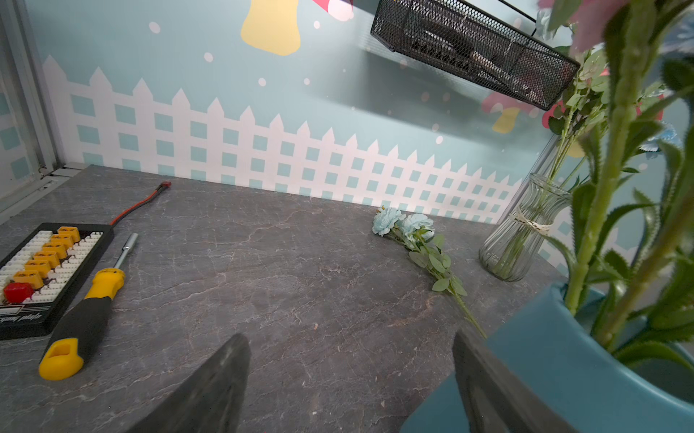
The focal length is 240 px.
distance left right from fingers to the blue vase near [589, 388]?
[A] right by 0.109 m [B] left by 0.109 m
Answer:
[A]
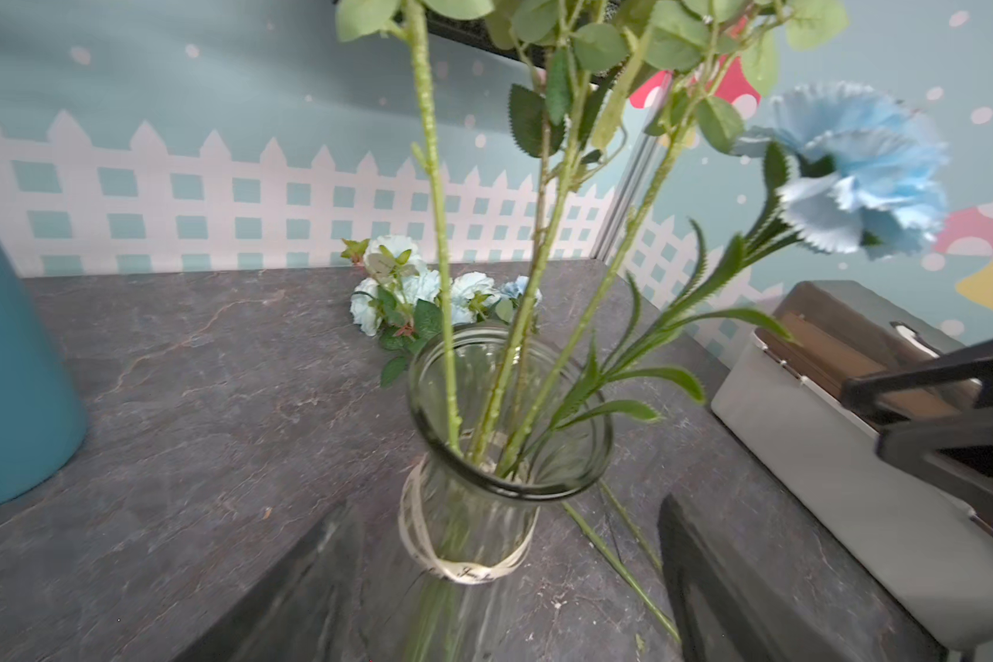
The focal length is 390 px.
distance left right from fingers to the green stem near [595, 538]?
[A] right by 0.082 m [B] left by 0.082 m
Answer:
[A]
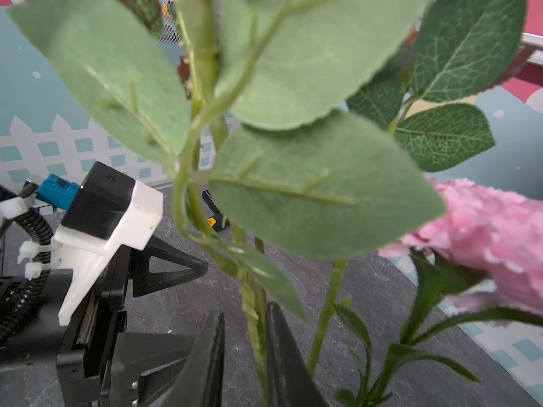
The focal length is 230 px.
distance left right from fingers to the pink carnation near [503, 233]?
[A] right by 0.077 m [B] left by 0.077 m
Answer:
[A]
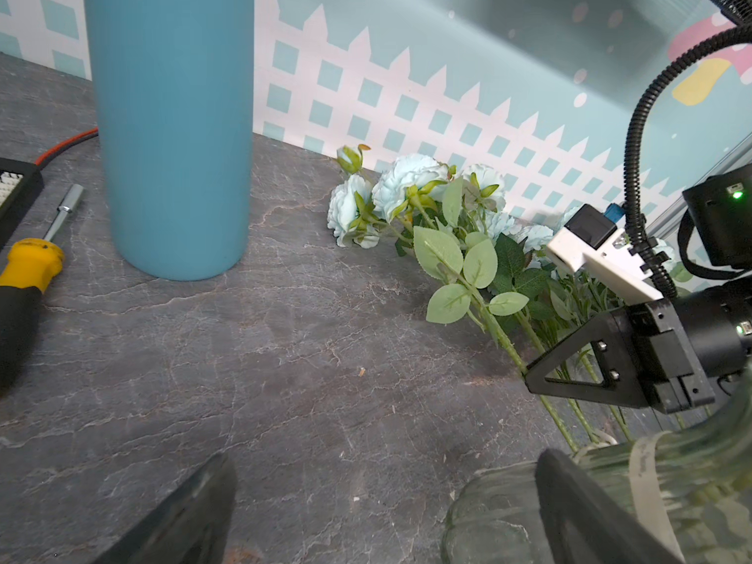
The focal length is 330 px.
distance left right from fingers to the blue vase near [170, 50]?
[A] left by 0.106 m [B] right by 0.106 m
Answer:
[A]
